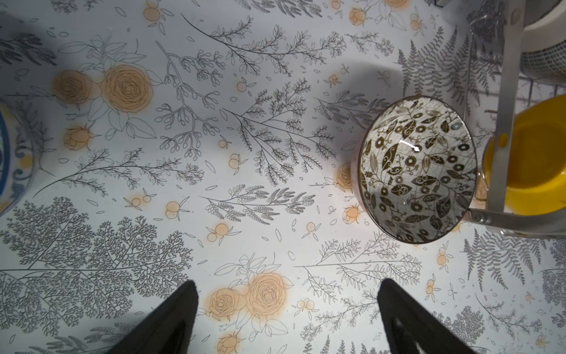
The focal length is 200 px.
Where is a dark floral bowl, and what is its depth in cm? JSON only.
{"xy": [415, 160], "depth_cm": 21.8}
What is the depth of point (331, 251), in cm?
21.6
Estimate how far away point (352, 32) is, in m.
0.21
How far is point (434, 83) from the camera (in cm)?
23.7
